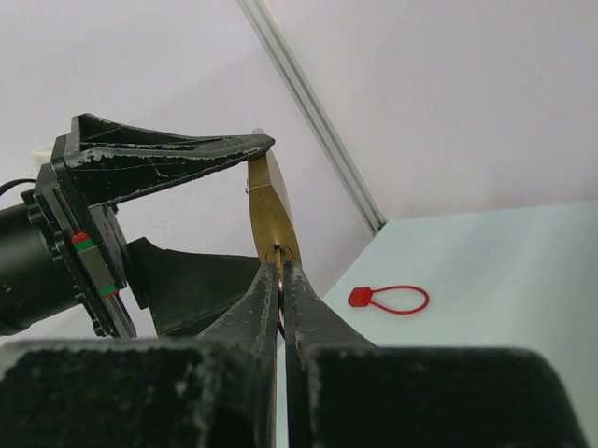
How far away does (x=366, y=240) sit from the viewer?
3.039 feet

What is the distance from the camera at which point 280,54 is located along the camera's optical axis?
2.602 feet

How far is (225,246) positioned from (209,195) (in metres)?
0.096

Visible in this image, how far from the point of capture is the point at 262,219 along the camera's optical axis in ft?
0.574

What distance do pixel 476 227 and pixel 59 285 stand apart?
657mm

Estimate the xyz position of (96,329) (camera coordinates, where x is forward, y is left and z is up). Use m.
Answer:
(0.175, 0.091, -0.047)

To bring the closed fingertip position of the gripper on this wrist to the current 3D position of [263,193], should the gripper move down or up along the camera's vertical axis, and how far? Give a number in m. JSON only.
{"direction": "up", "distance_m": 0.031}

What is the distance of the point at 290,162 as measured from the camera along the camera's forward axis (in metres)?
0.813

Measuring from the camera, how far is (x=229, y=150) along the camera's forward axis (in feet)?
0.546

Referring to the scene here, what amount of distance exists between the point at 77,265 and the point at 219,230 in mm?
559

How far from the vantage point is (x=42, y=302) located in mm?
174

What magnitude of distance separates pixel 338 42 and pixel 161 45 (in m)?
0.309

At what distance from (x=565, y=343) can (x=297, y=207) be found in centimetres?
50.7

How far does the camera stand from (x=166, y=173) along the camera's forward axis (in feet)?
0.514

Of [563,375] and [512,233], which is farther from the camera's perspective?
[512,233]

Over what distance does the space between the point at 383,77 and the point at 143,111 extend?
0.411 meters

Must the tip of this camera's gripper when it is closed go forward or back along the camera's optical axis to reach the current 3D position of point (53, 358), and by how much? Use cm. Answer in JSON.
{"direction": "back", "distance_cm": 11.6}

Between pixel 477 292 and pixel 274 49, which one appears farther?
pixel 274 49

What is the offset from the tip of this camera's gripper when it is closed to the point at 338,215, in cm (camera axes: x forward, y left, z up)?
(73.3, -9.2, 3.7)

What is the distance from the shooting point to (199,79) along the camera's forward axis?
2.312 feet

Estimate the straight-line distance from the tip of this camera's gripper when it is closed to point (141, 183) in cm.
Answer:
6.4

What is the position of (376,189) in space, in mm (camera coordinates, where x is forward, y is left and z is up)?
(869, -164, 75)

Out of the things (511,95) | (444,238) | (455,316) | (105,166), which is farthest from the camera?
(444,238)

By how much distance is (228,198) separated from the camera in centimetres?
72.5

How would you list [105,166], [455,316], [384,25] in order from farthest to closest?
[384,25], [455,316], [105,166]

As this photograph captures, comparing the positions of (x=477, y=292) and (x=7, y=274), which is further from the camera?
(x=477, y=292)

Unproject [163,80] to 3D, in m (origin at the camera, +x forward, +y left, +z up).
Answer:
(0.664, 0.229, 0.241)
